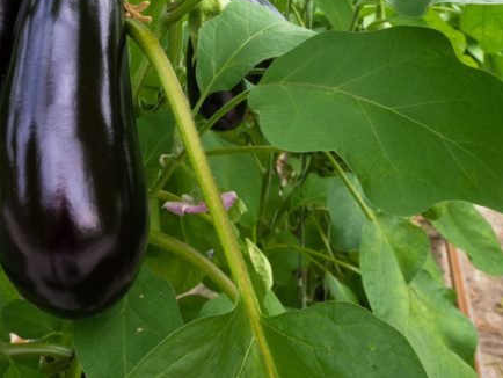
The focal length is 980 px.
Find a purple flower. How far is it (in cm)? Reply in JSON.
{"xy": [197, 206], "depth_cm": 67.6}
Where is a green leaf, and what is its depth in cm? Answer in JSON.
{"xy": [402, 120], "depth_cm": 53.8}
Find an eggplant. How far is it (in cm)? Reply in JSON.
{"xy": [68, 142], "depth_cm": 47.5}
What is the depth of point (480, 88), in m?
0.526
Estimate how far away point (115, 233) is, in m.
0.481
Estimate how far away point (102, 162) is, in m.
0.479
